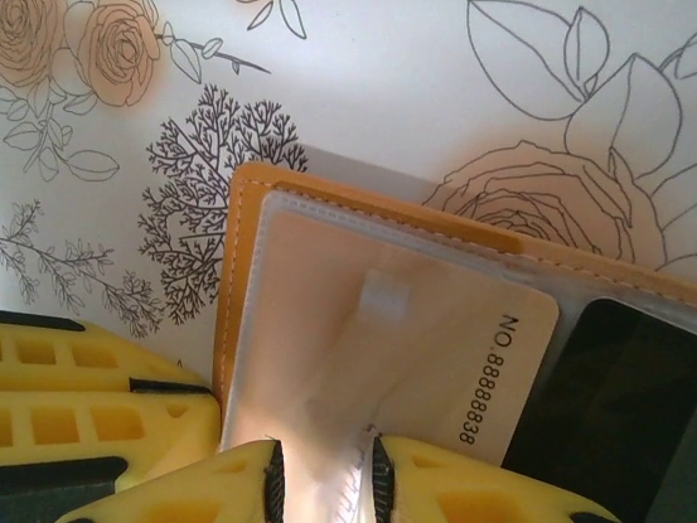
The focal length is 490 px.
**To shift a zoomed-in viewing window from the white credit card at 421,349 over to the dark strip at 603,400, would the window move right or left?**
right

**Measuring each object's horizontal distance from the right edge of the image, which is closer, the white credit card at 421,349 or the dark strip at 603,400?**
the dark strip

